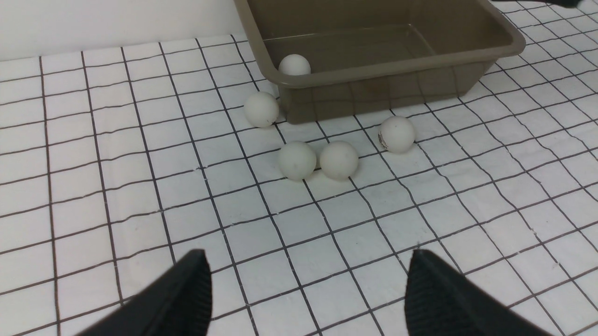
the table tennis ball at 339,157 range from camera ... 42.8 centimeters
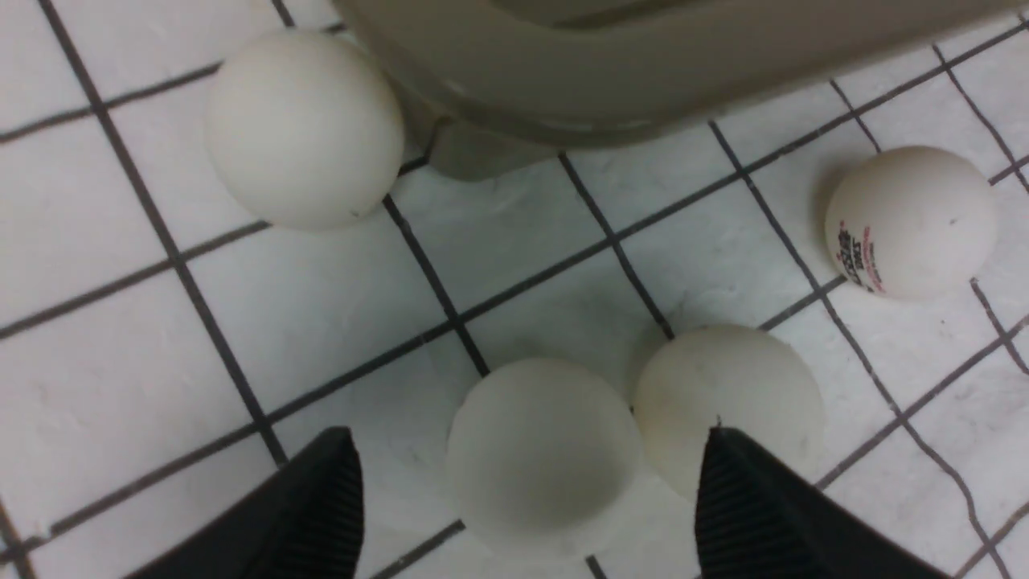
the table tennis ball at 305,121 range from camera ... 14.2 centimeters
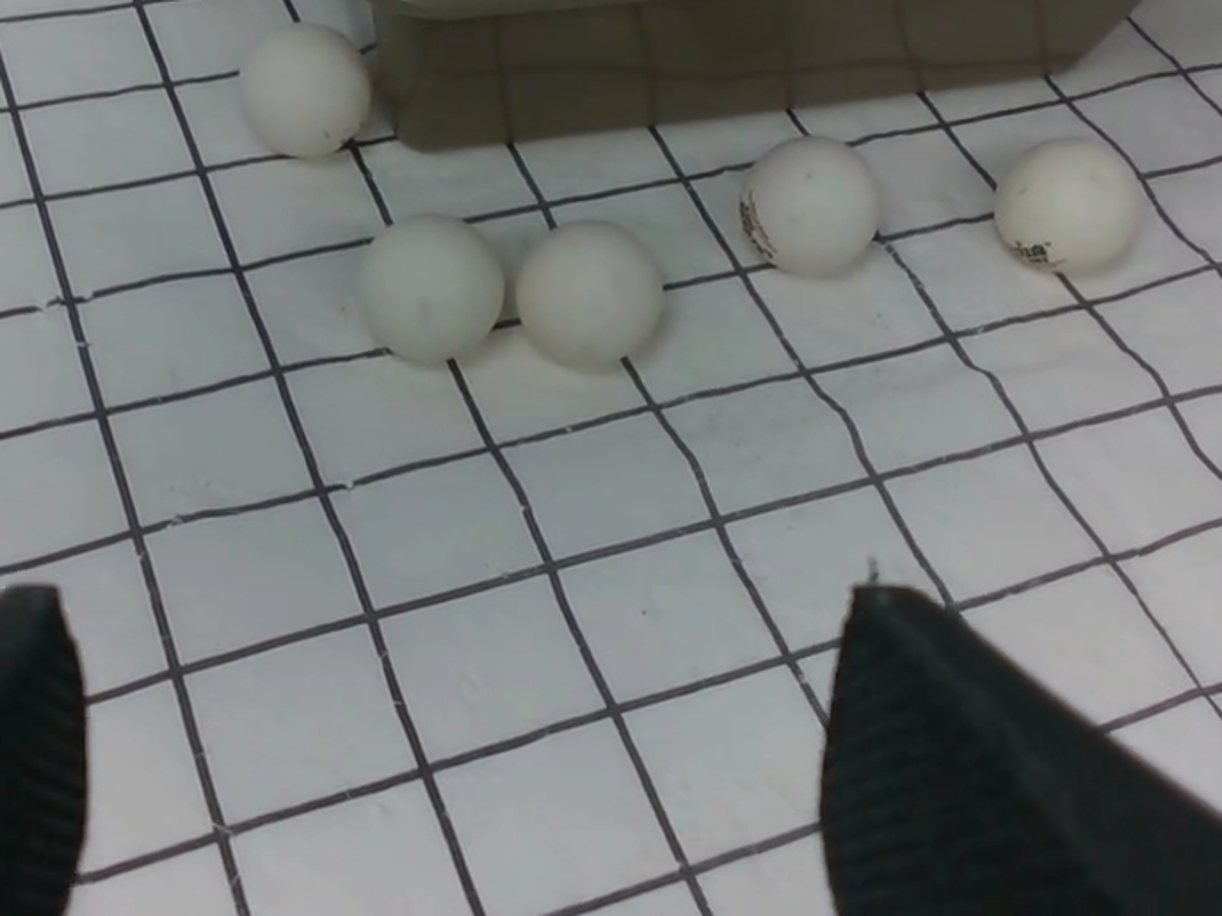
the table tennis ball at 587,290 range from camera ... 43.1 centimeters
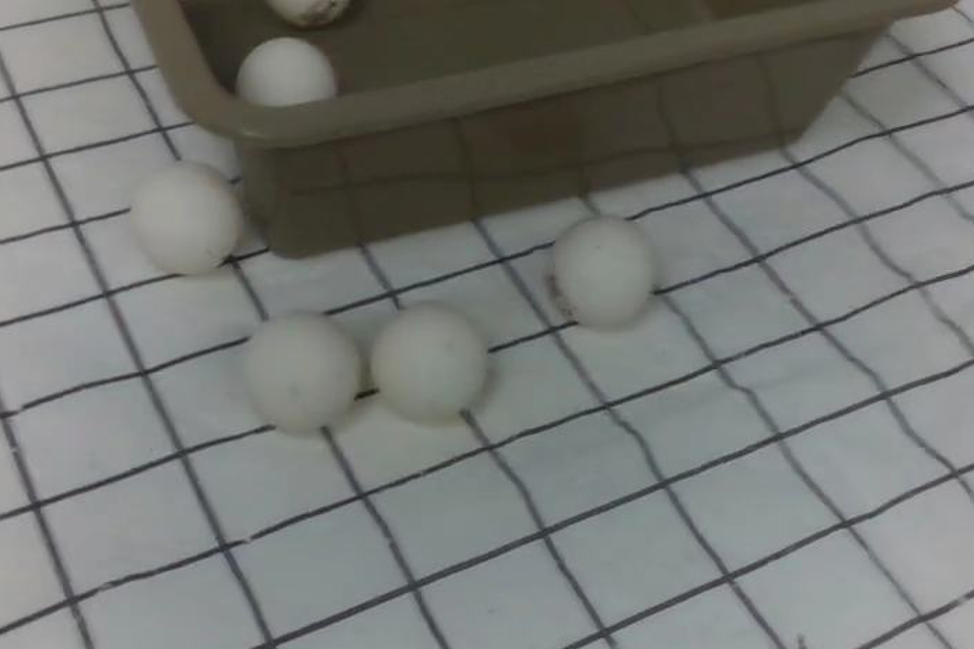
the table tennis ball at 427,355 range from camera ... 41.9 centimeters
